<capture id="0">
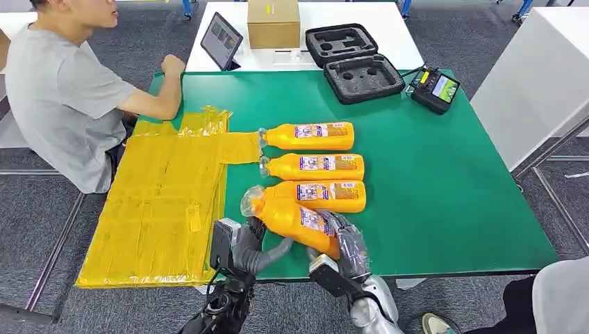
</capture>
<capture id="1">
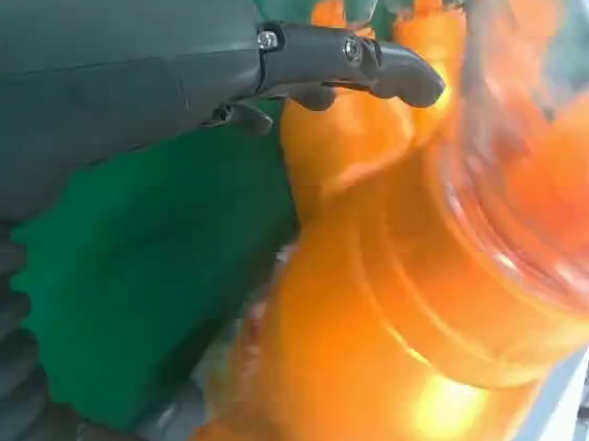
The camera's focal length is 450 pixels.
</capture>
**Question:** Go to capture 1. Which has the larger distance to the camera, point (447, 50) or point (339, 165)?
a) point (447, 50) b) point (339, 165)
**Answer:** a

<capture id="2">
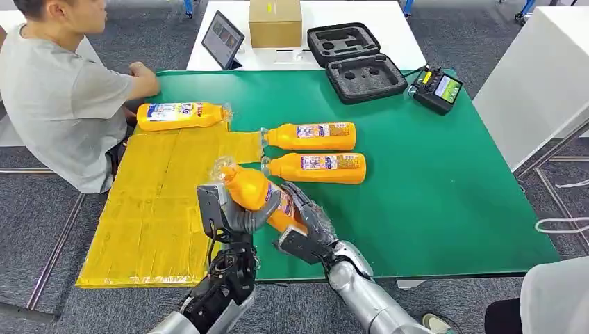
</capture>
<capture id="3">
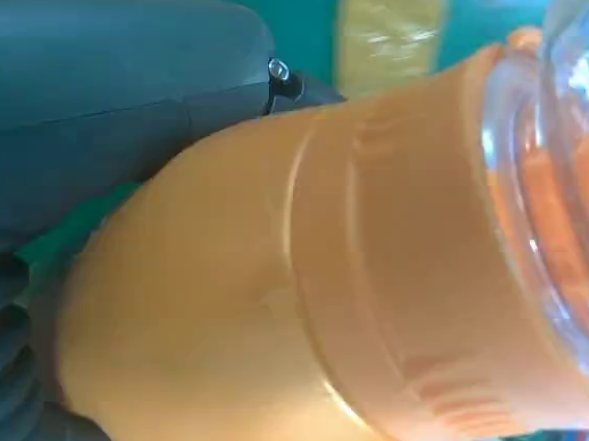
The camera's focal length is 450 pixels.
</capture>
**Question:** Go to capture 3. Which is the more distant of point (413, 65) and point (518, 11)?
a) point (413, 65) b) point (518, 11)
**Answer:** b

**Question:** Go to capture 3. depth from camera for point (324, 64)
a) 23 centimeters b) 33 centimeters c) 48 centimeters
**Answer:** b

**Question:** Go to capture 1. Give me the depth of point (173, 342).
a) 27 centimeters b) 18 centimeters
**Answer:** a

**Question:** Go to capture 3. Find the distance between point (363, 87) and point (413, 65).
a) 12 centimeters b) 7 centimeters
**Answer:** b

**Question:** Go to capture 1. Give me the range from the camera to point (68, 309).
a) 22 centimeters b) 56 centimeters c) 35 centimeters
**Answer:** a

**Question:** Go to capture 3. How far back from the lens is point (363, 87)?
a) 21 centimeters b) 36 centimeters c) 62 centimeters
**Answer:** b

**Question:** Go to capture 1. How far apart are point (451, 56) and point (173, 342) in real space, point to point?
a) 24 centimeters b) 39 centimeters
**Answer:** a

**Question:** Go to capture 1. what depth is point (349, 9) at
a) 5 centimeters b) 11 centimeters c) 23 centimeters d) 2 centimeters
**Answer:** c

